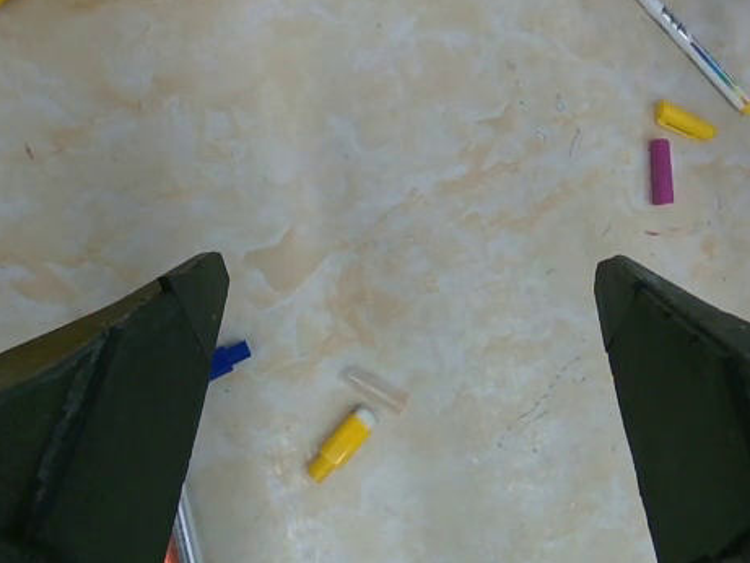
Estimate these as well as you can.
Suppose the left side of the image were blacked out. Would the blue pen cap at (x=228, y=353) be hidden? yes
A scanner reads this picture one horizontal line at a time, beginning with the top line. Which of the yellow pen cap at (x=672, y=117) or the blue pen cap at (x=228, y=353) does it reach first? the yellow pen cap
If the yellow pen cap at (x=672, y=117) were moved farther out on its current side of the gripper, which way would it go in the image, right or left? right
Starting at the blue pen cap at (x=228, y=353) in the picture, which direction, right or left, leads horizontally to the yellow pen cap at (x=672, y=117)? right
If you slide a sheet of paper up over the printed photo from its bottom edge, which of the yellow pen cap at (x=672, y=117) or the blue pen cap at (x=228, y=353) gets hidden first? the blue pen cap
